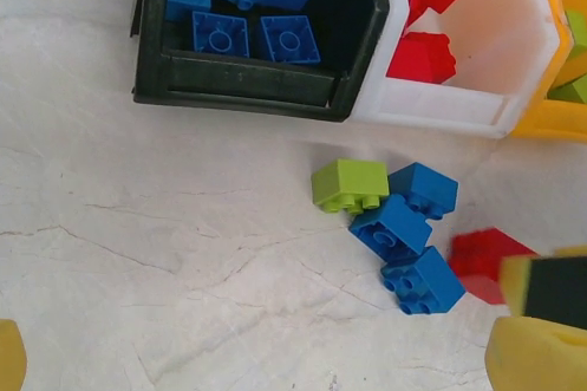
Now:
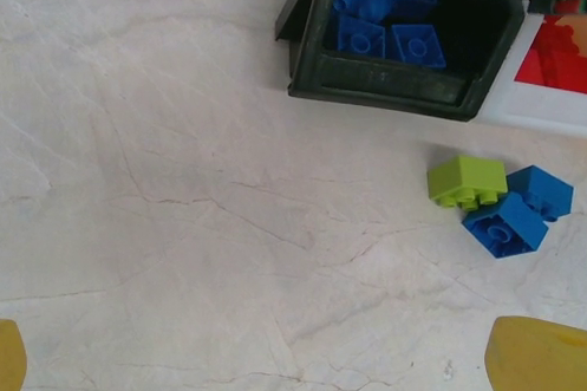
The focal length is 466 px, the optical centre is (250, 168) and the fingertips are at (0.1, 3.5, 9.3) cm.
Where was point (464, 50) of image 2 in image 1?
[339, 43]
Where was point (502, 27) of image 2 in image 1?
[368, 21]
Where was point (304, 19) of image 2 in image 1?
[139, 15]
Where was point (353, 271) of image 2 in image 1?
[227, 291]
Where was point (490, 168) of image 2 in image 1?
[370, 170]
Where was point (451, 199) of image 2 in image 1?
[333, 204]
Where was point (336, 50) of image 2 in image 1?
[188, 49]
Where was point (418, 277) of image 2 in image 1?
[300, 291]
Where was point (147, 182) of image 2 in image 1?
out of view
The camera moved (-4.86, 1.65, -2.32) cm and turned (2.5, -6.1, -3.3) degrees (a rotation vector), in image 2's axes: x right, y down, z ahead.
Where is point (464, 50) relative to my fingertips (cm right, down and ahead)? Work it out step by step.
Match in image 1: (339, 43)
Lens distortion: small
Corrected for the turn = (339, 43) rotated by (-2.5, 6.1, 3.3) degrees = (397, 68)
Disparity in x = 397 - 464 = -67 px
Pixels from centre = 397 - 250 = 147 px
Depth = (focal length · move right - pixels from centre · move ahead) / disparity = (466 · (-4.86) - 147 · (-2.32)) / (-67) = (-2264.76 - (-341.04)) / (-67) = -1923.72 / (-67) = 28.7 cm
Right of the camera = (x - centre x) · depth / focal length = (464 - 250) · 28.7 / 466 = 13.2 cm
Down from the camera = (y - centre y) · depth / focal length = (50 - 168) · 28.7 / 466 = -7.3 cm
From the fingertips = (right, down, depth) - fingertips = (13.2, -7.3, 28.7) - (0.1, 3.5, 9.3) = (13.1, -10.8, 19.4) cm
Between the fingers? no
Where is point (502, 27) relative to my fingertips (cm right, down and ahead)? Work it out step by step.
Match in image 1: (368, 21)
Lens distortion: small
Corrected for the turn = (368, 21) rotated by (-2.5, 6.1, 3.3) degrees = (429, 47)
Disparity in x = 429 - 502 = -73 px
Pixels from centre = 429 - 250 = 179 px
Depth = (focal length · move right - pixels from centre · move ahead) / disparity = (466 · (-4.86) - 179 · (-2.32)) / (-73) = (-2264.76 - (-415.28)) / (-73) = -1849.48 / (-73) = 25.3 cm
Right of the camera ≈ 13.9 cm
Down from the camera ≈ -7.7 cm
From the fingertips = (right, down, depth) - fingertips = (13.9, -7.7, 25.3) - (0.1, 3.5, 9.3) = (13.8, -11.2, 16.0) cm
Between the fingers? no
